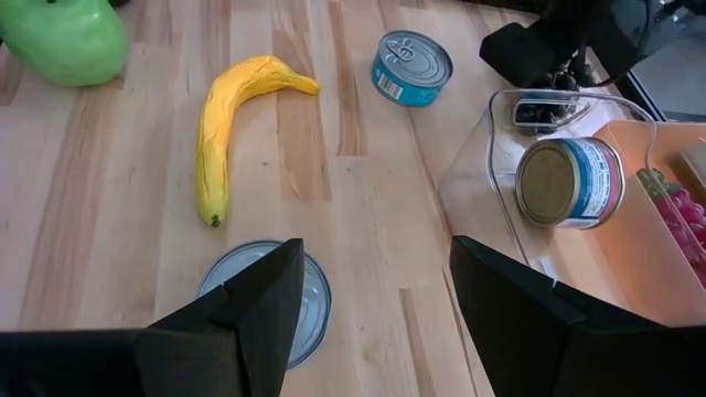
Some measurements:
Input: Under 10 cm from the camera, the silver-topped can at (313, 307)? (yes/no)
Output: No.
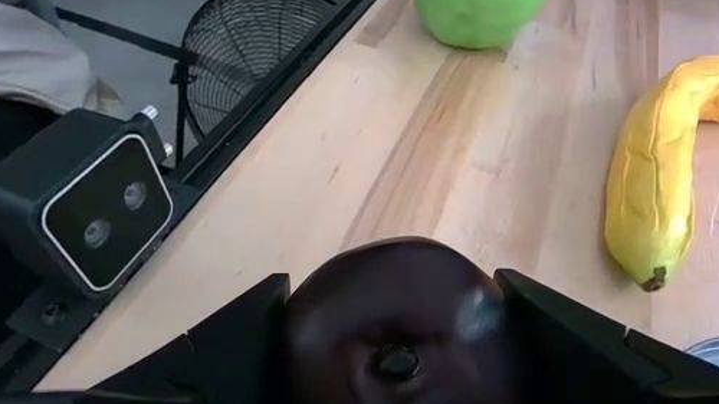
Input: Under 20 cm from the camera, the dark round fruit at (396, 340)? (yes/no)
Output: Yes.
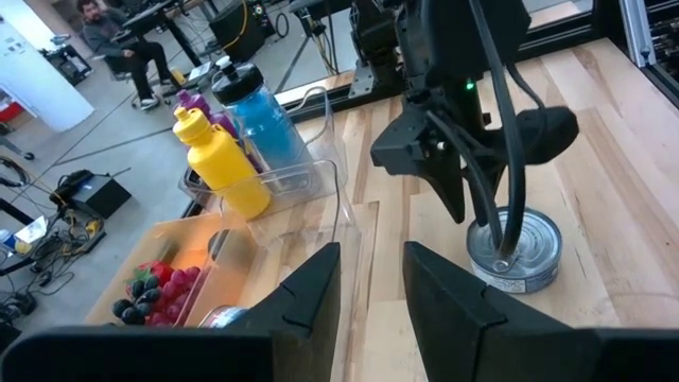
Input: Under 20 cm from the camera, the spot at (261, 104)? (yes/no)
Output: No.
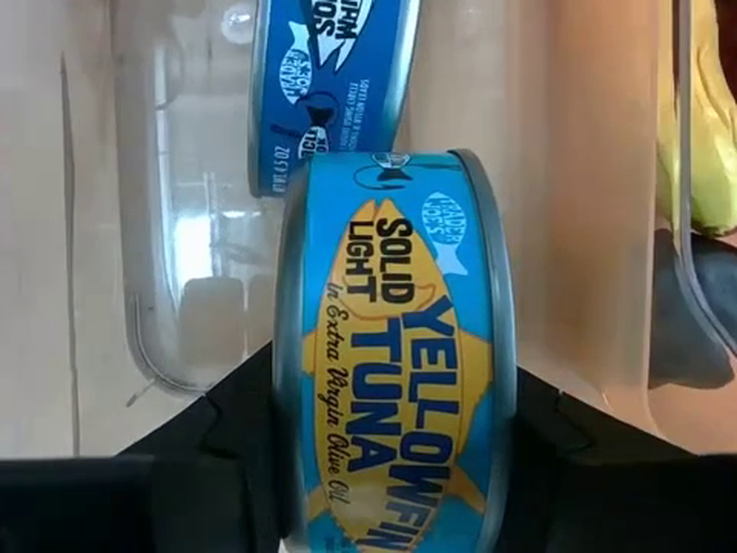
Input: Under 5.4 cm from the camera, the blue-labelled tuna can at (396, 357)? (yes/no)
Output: No.
